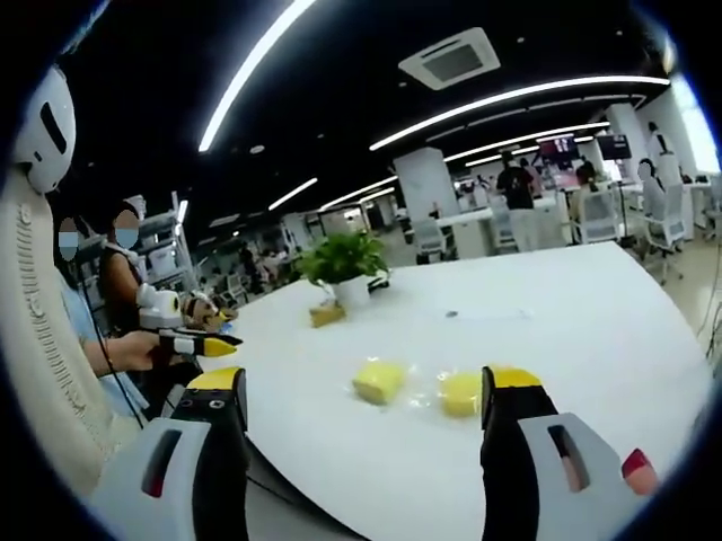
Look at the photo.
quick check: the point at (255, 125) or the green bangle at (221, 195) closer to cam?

no green bangle in this image

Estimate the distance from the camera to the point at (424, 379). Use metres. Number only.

0.43

